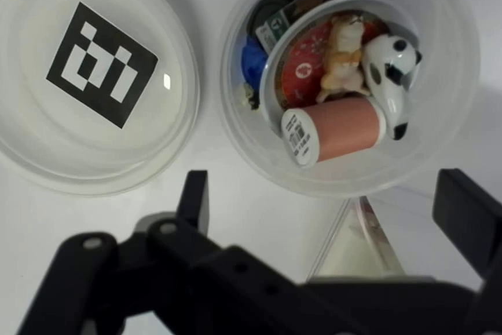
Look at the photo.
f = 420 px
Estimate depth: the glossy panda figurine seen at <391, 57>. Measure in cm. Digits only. 19.4
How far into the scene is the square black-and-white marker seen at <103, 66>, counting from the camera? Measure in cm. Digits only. 25.1
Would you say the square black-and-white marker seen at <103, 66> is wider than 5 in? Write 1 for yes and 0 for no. 0
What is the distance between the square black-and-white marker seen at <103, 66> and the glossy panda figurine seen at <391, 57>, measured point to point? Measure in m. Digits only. 0.161
